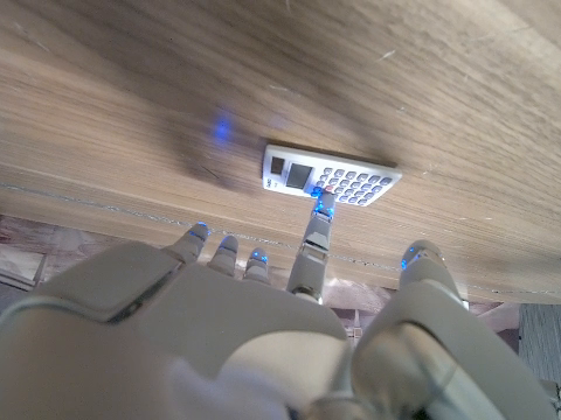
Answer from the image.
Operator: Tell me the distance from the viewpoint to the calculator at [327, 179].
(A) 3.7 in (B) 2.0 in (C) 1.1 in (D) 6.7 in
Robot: (D) 6.7 in
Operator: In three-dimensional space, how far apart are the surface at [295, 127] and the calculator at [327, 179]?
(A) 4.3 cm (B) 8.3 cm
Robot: (A) 4.3 cm
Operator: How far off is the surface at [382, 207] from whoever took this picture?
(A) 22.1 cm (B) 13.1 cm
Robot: (A) 22.1 cm
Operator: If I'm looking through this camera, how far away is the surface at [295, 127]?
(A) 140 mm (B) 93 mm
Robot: (A) 140 mm
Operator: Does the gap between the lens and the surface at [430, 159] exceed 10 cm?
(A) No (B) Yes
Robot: (B) Yes
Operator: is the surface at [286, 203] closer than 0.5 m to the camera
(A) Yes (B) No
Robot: (A) Yes
